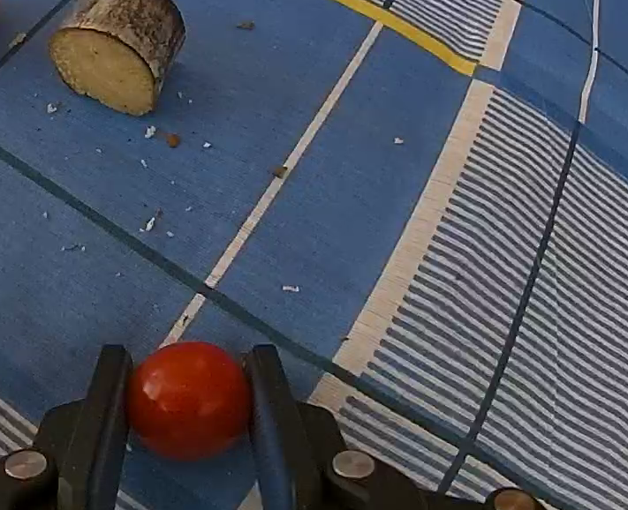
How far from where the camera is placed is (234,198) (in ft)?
0.46

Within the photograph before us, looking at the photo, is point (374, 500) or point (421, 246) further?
point (421, 246)

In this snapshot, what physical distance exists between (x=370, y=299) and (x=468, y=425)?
42 mm

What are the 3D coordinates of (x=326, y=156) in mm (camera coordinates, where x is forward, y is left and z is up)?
(150, -4, 27)

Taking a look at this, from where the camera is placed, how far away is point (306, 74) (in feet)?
0.52

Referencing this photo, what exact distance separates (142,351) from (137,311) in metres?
0.01

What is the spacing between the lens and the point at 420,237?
147mm

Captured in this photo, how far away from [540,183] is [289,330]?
9.2cm

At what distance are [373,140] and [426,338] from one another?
58 millimetres

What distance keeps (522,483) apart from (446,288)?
2.25 inches

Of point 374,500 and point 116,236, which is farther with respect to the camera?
point 116,236

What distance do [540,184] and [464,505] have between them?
0.11m

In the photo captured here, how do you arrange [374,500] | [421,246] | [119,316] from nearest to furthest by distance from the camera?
[374,500] → [119,316] → [421,246]

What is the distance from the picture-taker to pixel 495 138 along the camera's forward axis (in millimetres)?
162

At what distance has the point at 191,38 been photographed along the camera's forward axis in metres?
0.16

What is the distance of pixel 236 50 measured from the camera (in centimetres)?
15.8

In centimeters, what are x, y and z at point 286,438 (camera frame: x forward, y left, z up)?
(9.0, 0.4, -3.2)

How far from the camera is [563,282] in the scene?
0.494 feet

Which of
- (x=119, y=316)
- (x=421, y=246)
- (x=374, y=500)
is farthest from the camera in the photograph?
(x=421, y=246)

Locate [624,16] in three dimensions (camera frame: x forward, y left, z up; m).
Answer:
(0.202, -0.149, 0.101)

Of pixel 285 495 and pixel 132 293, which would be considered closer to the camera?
pixel 285 495

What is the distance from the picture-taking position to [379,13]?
0.17m

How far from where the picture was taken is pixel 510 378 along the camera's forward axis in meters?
0.14
